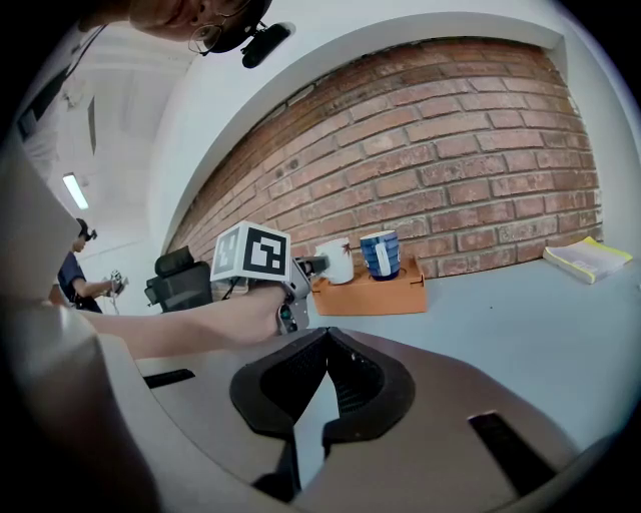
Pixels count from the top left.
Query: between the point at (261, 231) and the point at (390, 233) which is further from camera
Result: The point at (390, 233)
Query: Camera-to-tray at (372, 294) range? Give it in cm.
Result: 28.4 centimetres
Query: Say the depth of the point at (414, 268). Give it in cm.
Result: 29.4 centimetres
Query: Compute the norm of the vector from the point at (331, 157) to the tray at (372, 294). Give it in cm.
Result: 38.3 centimetres
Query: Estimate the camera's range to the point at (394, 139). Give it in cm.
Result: 30.9 centimetres
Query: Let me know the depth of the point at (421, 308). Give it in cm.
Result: 24.8 centimetres
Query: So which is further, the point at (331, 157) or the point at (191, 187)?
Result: The point at (191, 187)
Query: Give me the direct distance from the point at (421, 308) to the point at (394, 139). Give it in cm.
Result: 39.7 centimetres
